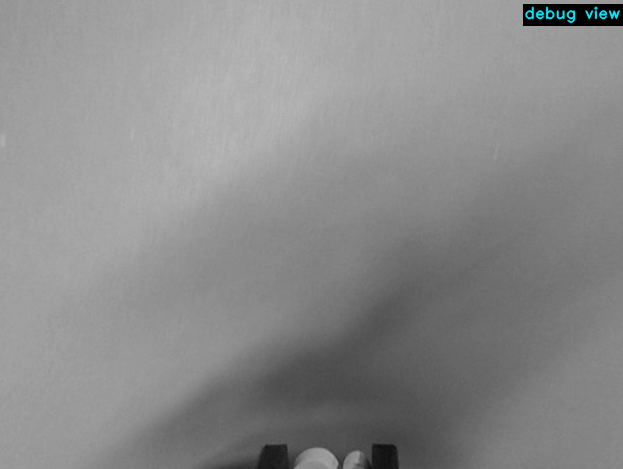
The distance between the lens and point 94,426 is 0.228 meters.
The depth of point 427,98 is 0.211 meters.
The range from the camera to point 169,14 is 0.208 meters.
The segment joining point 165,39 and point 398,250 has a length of 0.119 meters.
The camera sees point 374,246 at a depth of 0.219 meters.
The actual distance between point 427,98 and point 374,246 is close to 0.062 meters.
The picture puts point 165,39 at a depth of 0.209 meters.
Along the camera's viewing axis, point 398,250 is 0.219 meters out.
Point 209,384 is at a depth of 0.226 meters.
